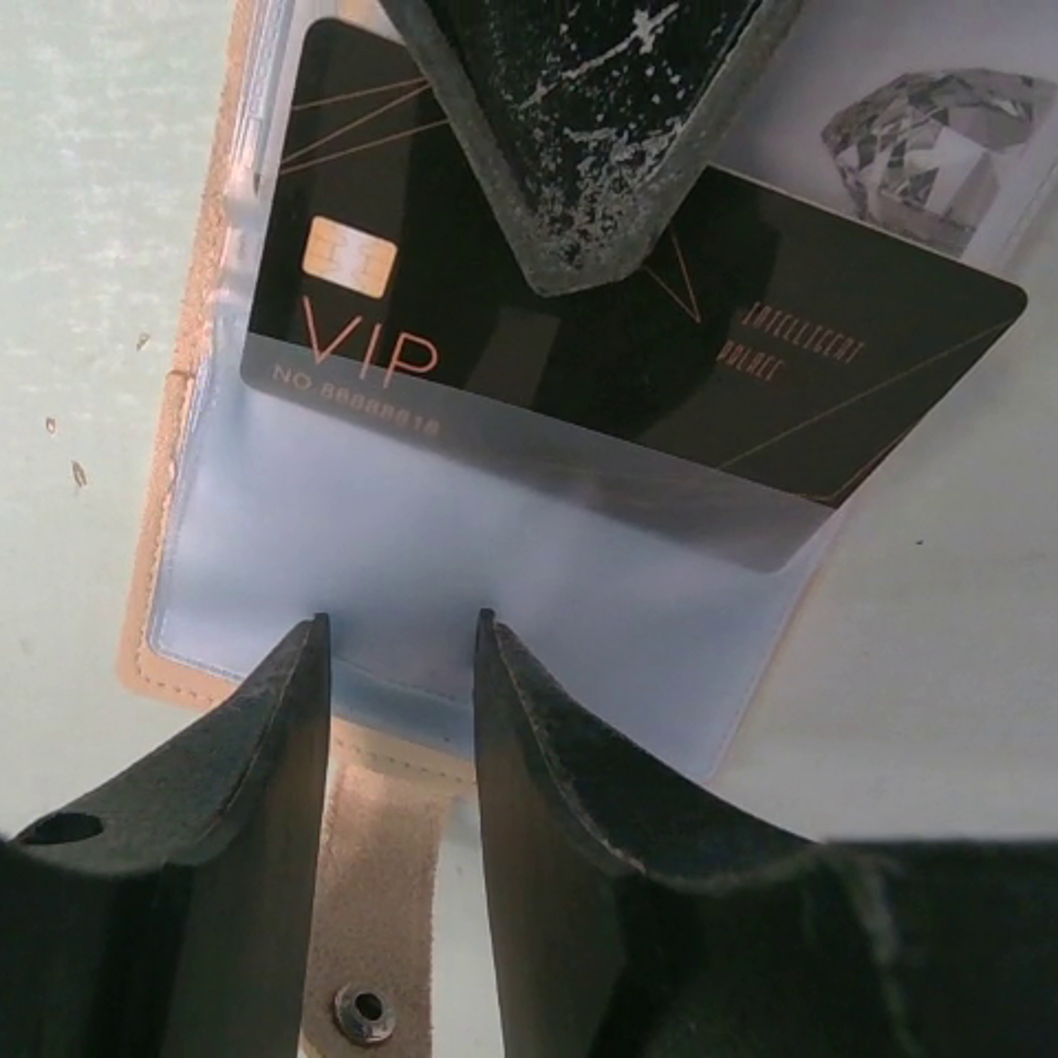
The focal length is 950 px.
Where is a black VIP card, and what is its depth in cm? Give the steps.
Position in the image: (768, 353)
Edge pixels: (273, 194), (899, 438)
Apparent size = √((899 − 273)² + (438 − 194)²) = 672 px
True size ≈ 8.7 cm
Distance from the camera = focal length × true size ÷ apparent size = 950 × 8.7 ÷ 672 = 12.3 cm
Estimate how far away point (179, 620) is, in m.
0.161
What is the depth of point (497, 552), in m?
0.147
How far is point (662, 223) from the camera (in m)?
0.101
